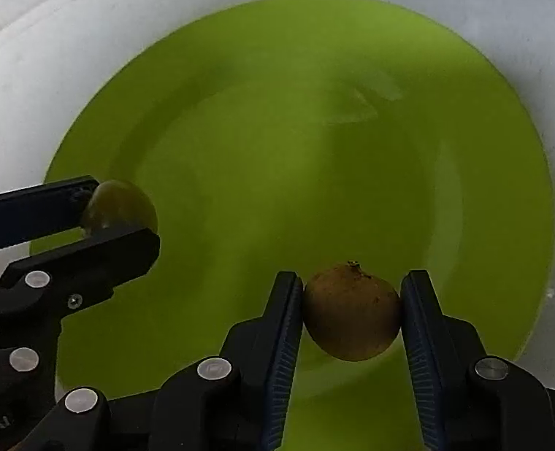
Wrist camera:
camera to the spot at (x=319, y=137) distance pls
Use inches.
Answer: I'd say 7.4 in.
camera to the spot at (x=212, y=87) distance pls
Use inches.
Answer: I'd say 8.4 in.
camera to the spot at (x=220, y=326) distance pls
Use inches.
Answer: I'd say 6.6 in.
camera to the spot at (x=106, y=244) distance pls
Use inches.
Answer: I'd say 5.1 in.
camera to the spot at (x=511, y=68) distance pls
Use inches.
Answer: I'd say 7.2 in.
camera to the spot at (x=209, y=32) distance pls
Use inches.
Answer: I'd say 8.5 in.
